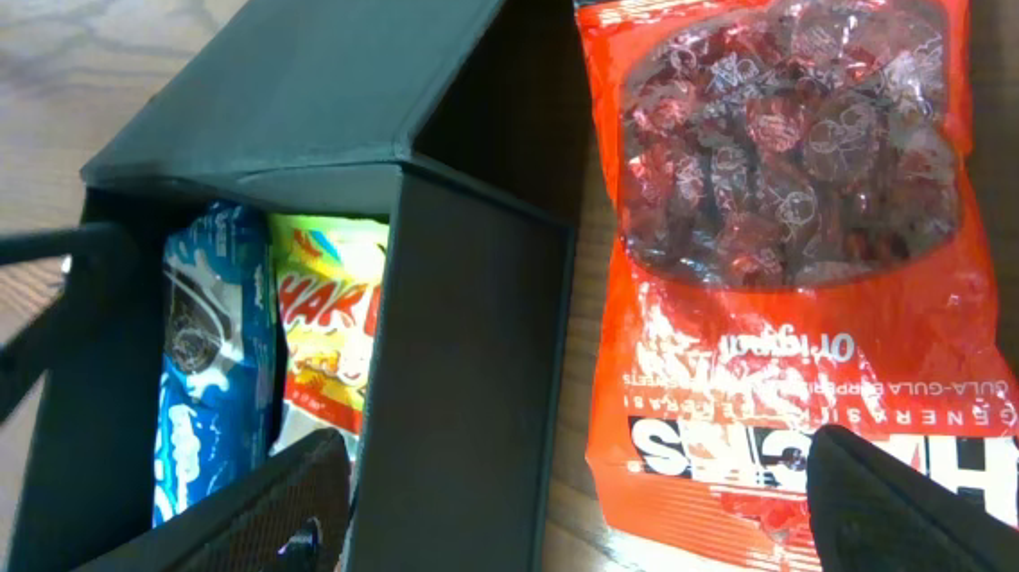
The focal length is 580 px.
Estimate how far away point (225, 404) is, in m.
0.24
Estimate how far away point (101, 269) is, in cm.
21.9
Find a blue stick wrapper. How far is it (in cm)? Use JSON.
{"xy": [217, 379], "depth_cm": 23.6}
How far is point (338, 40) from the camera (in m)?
0.21
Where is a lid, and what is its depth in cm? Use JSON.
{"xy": [316, 81], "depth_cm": 19.4}
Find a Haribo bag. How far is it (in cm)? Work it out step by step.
Location: (799, 318)
Endpoints: (608, 301), (985, 241)
Apparent size = √((985 − 608)² + (301 − 241)²) = 382 px
Physical size ≈ 9.0 cm
Distance = focal length × physical size / apparent size = 580 × 9.0 / 382 = 13.7 cm
